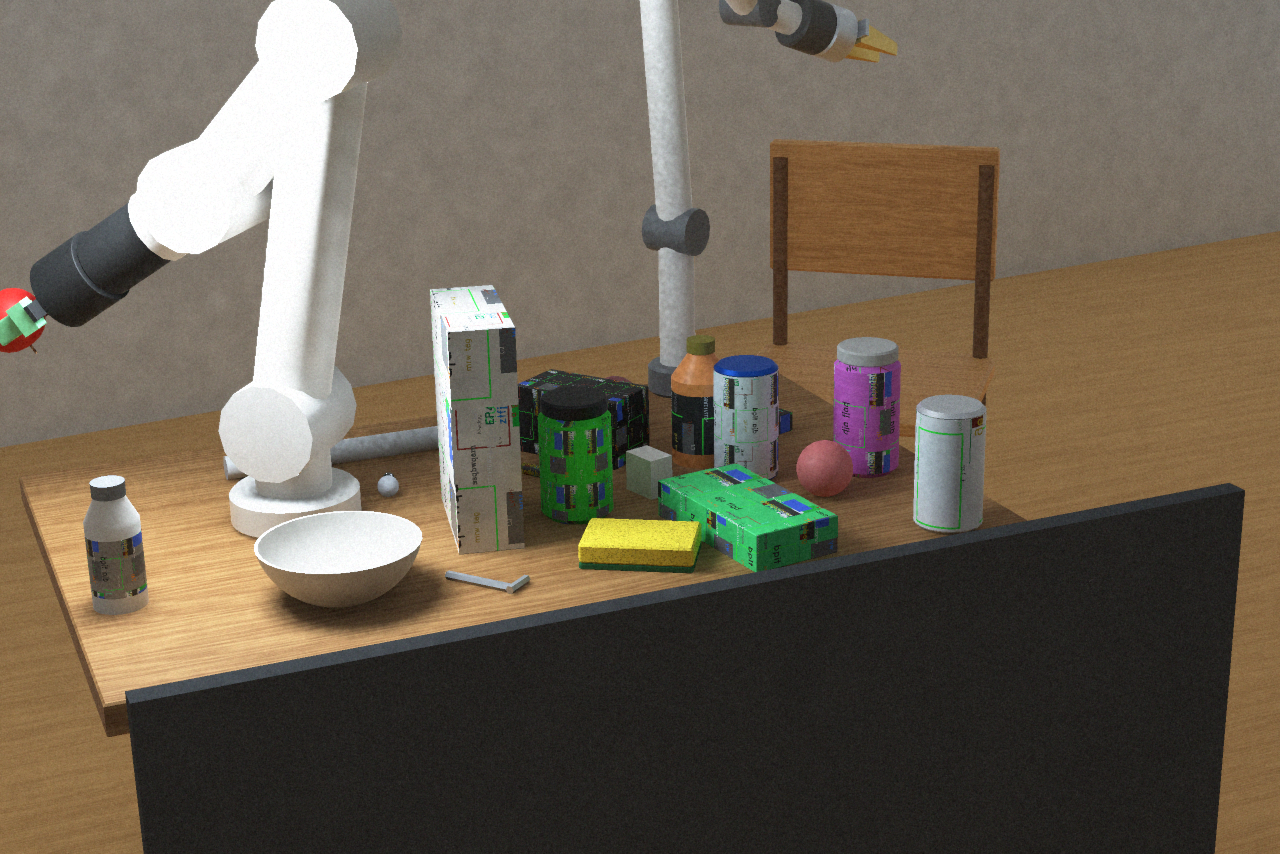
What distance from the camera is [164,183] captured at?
1.82 metres

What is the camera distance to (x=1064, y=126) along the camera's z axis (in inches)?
234.76

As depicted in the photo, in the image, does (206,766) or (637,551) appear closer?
(206,766)

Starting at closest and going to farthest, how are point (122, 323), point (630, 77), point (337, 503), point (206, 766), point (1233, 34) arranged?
point (206, 766)
point (337, 503)
point (122, 323)
point (630, 77)
point (1233, 34)

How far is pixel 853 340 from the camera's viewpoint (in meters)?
2.04

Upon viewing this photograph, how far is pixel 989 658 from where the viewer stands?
5.166ft

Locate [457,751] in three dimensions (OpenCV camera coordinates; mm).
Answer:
(-130, 231, 1409)

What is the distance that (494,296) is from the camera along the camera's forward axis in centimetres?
190.8

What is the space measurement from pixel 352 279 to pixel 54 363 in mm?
763

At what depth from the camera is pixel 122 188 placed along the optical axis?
4.67 metres

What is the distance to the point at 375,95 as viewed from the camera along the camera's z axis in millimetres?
4907

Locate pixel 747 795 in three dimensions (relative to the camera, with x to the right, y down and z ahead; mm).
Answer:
(83, 283, 1521)

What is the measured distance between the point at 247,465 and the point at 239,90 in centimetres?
35.5

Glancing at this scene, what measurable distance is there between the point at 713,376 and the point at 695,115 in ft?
11.23

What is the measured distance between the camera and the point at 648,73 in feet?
7.17

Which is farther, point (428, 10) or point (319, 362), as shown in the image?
point (428, 10)

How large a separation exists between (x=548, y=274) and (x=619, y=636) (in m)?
3.89

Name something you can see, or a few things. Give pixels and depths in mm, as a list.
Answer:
- sponge (640, 545): 1815 mm
- bulb (388, 485): 2005 mm
